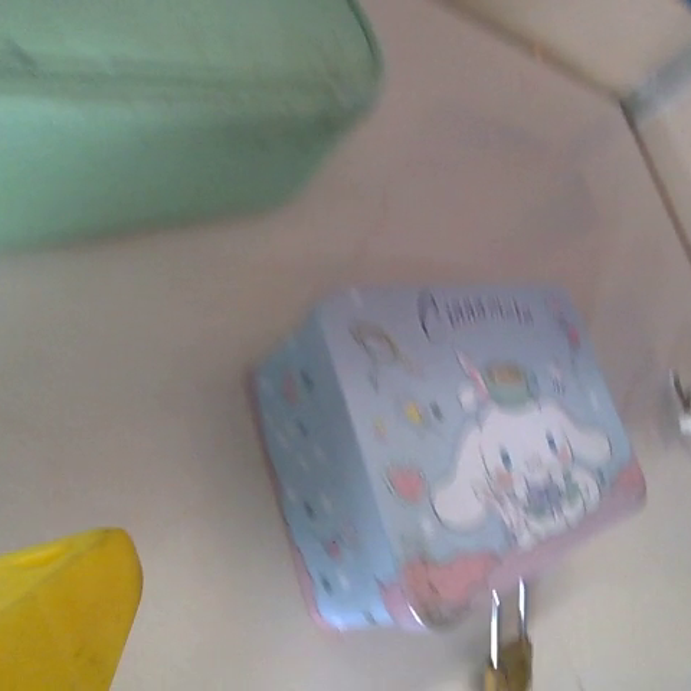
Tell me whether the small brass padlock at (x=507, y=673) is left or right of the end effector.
right
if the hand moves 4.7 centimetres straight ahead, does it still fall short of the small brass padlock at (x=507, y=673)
Yes.
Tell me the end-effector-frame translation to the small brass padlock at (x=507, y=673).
Right: 4.3 centimetres / down: 18.3 centimetres / forward: 10.3 centimetres.
